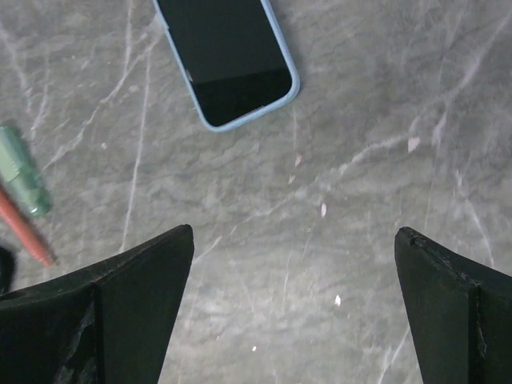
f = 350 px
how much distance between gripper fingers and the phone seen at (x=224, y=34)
6.3 inches.
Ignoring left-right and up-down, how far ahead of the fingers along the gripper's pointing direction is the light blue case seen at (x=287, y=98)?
4.5 inches.
